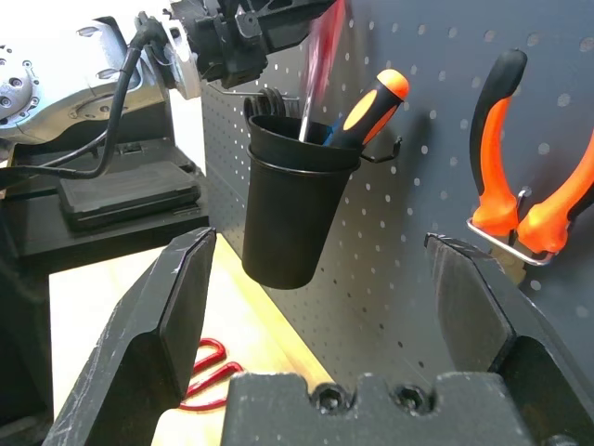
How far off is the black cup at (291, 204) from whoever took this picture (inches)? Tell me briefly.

Estimated at 9.8 inches.

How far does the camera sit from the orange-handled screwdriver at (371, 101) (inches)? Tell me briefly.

It's about 9.0 inches away.

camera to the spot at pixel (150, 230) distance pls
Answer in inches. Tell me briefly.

I'd estimate 36.8 inches.

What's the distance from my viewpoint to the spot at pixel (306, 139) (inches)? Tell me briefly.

Around 11.3 inches.

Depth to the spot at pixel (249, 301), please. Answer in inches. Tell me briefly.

It's 22.1 inches away.

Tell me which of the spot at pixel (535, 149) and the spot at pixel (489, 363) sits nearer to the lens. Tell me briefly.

The spot at pixel (489, 363) is nearer.

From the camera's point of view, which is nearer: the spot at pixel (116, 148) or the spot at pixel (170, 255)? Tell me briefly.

The spot at pixel (170, 255) is nearer.

